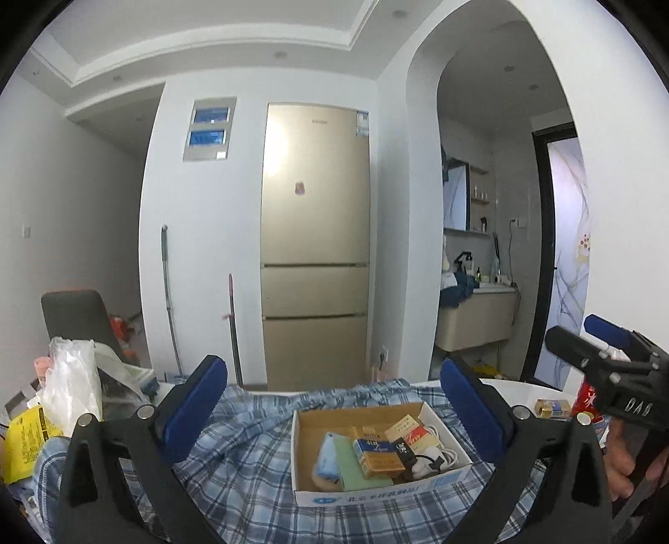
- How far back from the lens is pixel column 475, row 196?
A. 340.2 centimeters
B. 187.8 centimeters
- B
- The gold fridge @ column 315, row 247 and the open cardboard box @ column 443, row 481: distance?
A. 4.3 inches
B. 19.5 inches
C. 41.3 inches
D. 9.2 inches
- C
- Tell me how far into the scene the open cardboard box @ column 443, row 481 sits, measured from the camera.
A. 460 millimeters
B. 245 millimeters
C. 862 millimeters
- B
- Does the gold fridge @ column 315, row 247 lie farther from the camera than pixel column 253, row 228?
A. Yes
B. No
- B
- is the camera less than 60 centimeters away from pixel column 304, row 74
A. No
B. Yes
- A
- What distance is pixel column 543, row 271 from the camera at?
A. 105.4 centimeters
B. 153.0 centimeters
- B
